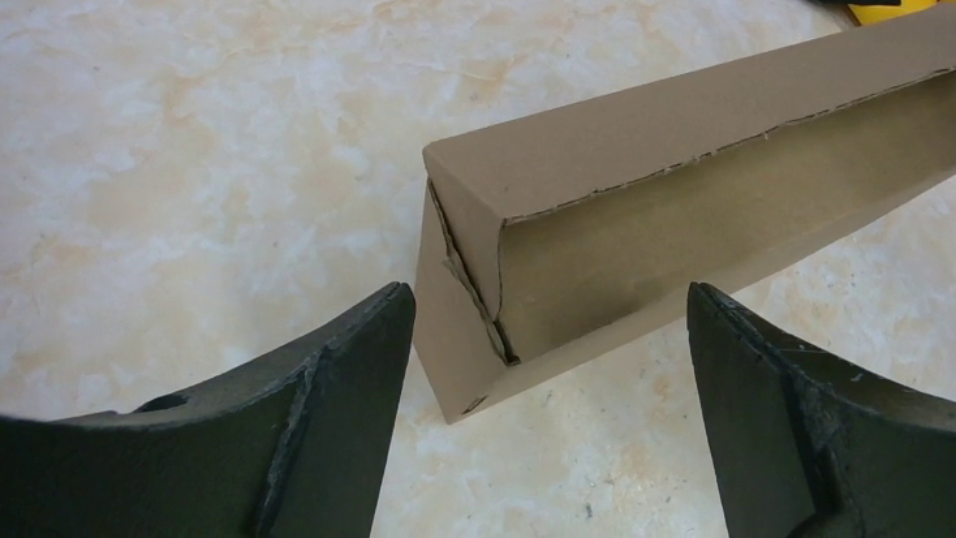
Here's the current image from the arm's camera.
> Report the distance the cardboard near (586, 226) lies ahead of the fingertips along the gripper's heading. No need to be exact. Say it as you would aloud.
twenty-nine millimetres
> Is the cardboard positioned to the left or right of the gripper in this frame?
right
